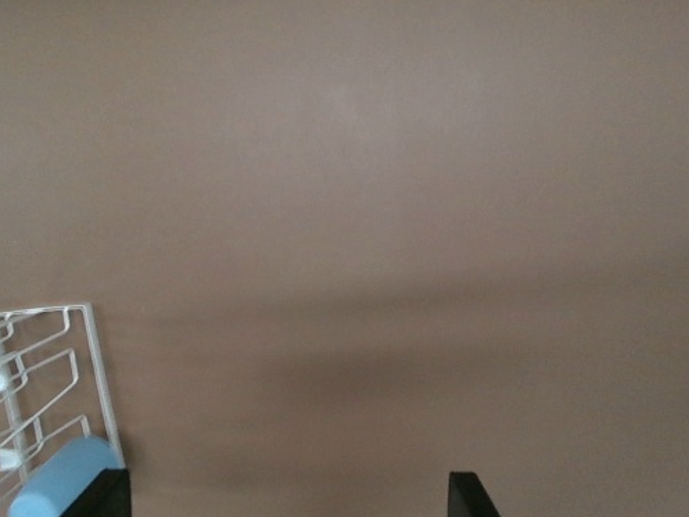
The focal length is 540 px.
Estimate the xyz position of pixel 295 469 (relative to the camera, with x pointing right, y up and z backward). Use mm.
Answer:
(-60, -260, -651)

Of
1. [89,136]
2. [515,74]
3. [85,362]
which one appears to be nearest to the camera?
[515,74]

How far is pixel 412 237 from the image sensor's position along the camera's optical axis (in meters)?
0.601

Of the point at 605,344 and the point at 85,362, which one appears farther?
the point at 85,362

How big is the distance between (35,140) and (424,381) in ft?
1.746

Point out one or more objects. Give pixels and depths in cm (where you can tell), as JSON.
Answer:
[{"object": "white wire rack", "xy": [46, 363]}, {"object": "light-blue cup", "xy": [60, 485], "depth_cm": 53.3}]

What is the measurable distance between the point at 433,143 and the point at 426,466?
37.7cm

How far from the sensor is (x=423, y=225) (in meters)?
0.598

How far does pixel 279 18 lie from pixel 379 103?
0.455 feet

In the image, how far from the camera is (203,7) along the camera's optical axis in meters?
0.580

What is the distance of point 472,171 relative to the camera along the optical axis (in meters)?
0.586

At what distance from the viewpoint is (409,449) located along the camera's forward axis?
637mm

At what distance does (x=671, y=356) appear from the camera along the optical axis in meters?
0.600

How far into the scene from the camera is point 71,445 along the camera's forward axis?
1.983 ft

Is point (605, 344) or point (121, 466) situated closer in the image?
point (605, 344)

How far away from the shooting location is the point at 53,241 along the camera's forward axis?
629 millimetres

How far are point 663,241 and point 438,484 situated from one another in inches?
14.68

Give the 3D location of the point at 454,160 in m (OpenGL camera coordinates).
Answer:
(0.117, 0.105, -0.586)
